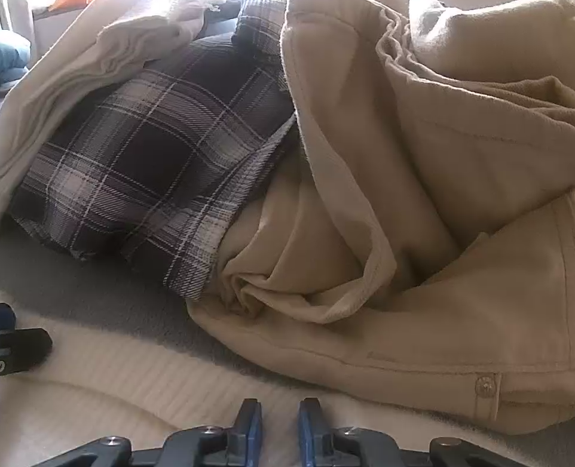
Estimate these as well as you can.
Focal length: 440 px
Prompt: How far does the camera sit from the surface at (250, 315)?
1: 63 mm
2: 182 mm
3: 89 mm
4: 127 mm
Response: 2

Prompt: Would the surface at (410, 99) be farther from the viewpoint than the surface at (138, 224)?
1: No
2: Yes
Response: 1

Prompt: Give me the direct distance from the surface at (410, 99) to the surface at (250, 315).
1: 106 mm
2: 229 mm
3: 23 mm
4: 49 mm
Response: 1

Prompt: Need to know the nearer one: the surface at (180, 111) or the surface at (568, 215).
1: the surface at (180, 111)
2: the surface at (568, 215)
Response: 2

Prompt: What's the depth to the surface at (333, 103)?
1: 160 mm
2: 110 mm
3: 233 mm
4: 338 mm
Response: 1

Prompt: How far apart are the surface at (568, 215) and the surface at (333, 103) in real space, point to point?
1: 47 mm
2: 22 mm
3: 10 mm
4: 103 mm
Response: 4

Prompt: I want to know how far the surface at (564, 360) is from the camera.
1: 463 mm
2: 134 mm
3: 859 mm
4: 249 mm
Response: 2

